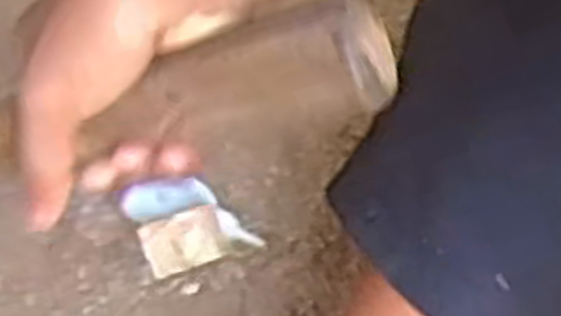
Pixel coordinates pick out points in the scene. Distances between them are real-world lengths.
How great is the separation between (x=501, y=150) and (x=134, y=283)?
0.926ft

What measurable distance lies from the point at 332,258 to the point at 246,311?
0.181 ft

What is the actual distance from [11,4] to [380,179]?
0.364m

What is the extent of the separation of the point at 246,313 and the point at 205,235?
47 millimetres

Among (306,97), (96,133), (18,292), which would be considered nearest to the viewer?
(306,97)

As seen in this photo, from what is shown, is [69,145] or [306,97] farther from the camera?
[69,145]

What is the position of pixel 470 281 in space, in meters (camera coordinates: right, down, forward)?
(0.066, 0.043, 0.404)

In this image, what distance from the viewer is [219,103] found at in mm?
382

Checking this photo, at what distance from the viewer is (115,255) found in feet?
2.083

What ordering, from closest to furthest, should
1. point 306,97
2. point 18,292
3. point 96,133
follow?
1. point 306,97
2. point 96,133
3. point 18,292

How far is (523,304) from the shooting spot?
40.8 cm

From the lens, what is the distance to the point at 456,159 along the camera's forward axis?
0.411 metres

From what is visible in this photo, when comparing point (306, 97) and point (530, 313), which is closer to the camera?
point (306, 97)

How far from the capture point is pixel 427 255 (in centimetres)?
41.1

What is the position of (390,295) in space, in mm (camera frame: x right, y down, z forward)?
(40, 50, 423)

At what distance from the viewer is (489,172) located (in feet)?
1.329

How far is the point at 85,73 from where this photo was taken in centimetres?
38.8

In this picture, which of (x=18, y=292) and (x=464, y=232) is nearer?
(x=464, y=232)

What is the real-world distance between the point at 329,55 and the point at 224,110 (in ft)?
0.145

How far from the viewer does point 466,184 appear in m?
0.406

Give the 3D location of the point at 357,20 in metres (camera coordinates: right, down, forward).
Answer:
(0.024, -0.042, 0.358)

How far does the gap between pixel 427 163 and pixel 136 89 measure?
107 millimetres

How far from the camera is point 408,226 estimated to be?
41.8 cm
